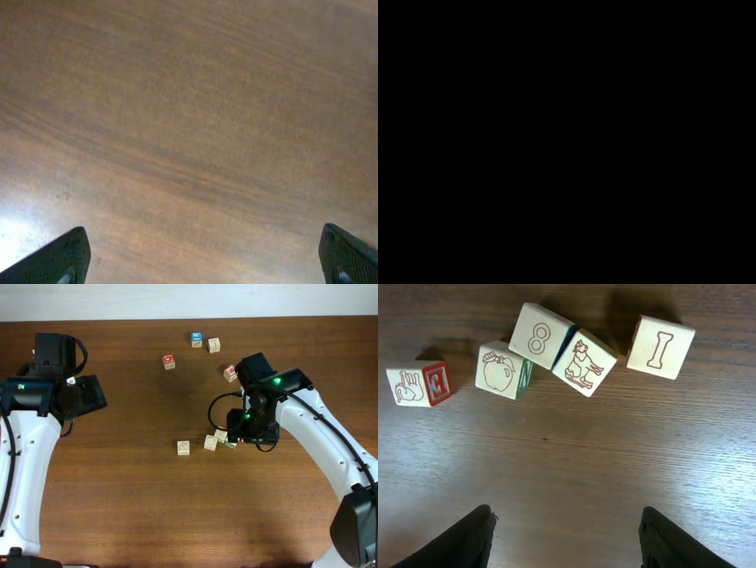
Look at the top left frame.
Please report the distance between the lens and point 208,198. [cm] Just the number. 31.5
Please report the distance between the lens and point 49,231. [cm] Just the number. 32.3
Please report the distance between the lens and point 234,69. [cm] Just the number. 31.9
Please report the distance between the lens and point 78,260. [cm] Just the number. 8.9
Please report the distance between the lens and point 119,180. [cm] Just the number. 32.1
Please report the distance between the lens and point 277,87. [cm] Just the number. 31.5
